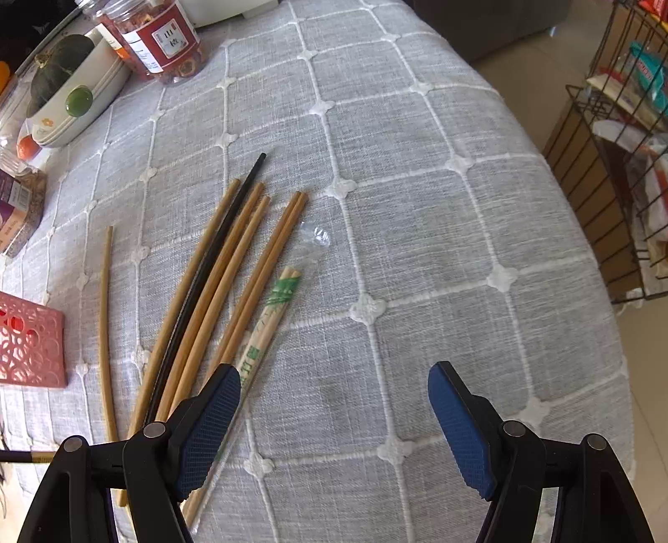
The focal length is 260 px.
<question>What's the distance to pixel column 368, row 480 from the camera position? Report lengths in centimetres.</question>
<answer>12.7 centimetres</answer>
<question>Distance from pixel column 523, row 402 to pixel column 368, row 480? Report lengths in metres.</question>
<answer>0.085 metres</answer>
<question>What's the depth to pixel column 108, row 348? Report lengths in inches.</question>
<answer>6.7 inches</answer>
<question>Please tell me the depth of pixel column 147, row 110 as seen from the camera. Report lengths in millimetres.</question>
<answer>225 millimetres</answer>
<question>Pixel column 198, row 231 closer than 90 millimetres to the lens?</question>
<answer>No</answer>
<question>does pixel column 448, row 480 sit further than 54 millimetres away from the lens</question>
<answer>Yes</answer>
